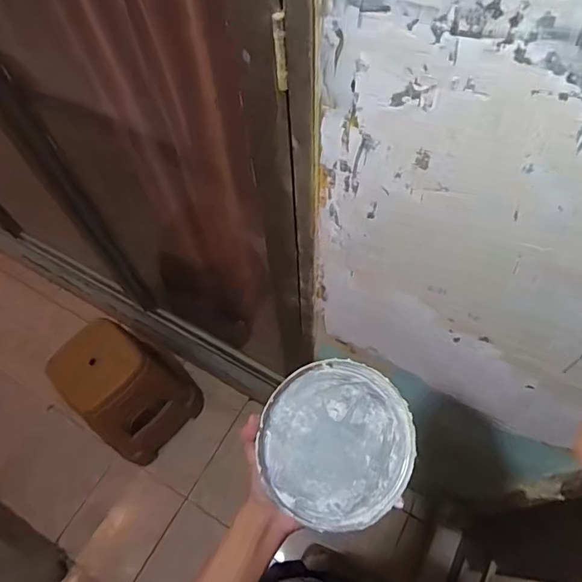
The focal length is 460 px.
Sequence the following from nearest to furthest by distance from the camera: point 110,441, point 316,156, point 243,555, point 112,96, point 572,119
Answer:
point 572,119
point 243,555
point 316,156
point 112,96
point 110,441

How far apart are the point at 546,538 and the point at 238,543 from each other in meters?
1.128

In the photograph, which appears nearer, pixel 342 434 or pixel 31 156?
pixel 342 434

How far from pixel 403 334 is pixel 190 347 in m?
1.241

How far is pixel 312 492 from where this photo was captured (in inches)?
17.07

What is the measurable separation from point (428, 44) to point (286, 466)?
15.55 inches

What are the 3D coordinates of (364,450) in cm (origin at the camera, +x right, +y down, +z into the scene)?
(7.1, 15.4, 44.7)

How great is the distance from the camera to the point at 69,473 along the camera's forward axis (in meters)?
1.832

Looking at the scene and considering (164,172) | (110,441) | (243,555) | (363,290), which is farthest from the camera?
(110,441)

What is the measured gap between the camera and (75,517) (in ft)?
5.772

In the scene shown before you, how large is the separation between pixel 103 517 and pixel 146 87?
5.109 feet

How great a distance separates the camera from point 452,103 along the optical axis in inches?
16.71

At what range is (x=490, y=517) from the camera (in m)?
1.370

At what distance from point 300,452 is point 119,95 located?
103.1 cm

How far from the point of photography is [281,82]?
0.508 metres

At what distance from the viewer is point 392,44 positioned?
0.407m

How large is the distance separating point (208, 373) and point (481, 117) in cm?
169.2

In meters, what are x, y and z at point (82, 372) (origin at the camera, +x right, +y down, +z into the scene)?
(-0.648, 0.251, 1.436)

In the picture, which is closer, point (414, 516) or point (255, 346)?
point (414, 516)

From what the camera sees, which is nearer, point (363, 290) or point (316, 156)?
point (316, 156)

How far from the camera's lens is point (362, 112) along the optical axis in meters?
0.487

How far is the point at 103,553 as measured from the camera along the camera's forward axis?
171.3 centimetres

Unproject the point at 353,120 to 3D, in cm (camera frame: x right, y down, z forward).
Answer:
(6.8, -18.4, 50.0)
